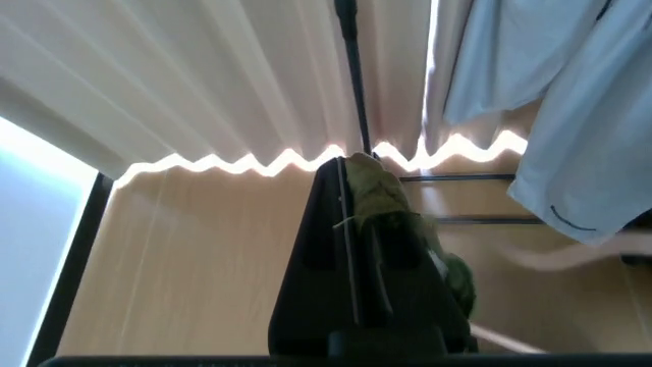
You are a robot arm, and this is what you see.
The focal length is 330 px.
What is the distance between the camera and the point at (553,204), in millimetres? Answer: Approximately 833 millimetres.
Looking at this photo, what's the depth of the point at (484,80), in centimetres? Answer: Approximately 85.7 centimetres.
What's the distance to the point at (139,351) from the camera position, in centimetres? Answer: Approximately 126.0 centimetres.
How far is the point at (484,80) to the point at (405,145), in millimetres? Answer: Approximately 403 millimetres.
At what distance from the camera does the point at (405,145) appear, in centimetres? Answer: Approximately 122.4 centimetres.
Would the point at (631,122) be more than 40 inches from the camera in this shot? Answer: No.
